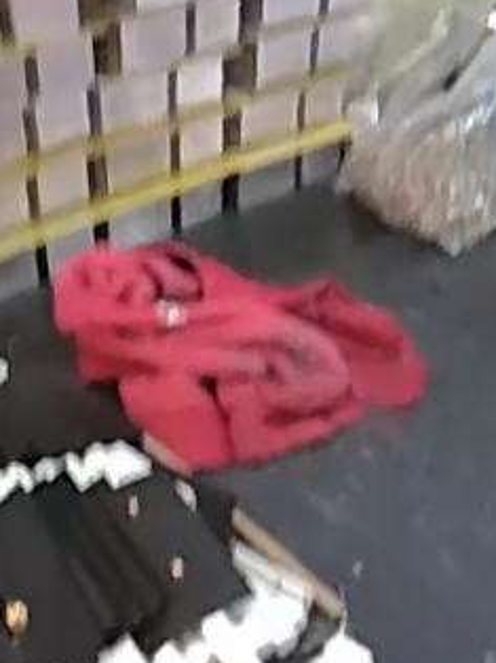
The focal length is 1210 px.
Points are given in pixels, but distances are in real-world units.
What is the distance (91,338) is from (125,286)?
0.047 m

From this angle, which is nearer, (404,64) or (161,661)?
(161,661)

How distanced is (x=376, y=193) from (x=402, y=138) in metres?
0.056

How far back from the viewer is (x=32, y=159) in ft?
3.441

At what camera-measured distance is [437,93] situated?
1255 mm

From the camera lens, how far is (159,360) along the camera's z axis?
0.890 m

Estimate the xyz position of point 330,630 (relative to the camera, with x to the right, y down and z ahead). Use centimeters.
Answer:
(4.3, 15.4, 61.7)

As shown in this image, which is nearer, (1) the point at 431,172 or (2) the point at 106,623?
(2) the point at 106,623

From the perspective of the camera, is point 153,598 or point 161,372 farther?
point 161,372

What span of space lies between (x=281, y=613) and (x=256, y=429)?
24.1 cm

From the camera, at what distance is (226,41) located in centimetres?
112.5

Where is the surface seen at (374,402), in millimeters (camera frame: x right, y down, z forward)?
(94, 53, 912)

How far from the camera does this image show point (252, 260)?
1.146 metres

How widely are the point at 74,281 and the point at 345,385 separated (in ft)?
0.714

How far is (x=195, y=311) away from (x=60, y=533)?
293 millimetres

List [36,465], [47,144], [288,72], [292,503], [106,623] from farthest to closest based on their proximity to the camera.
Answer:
1. [288,72]
2. [47,144]
3. [292,503]
4. [36,465]
5. [106,623]

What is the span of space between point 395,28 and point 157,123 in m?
0.309

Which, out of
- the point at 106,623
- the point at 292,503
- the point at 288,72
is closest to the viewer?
the point at 106,623

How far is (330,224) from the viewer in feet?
3.946

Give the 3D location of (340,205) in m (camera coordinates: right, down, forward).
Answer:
(0.092, -0.123, 1.236)

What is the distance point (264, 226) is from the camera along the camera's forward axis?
119.9 centimetres

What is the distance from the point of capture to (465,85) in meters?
1.211

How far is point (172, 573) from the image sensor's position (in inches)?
24.56
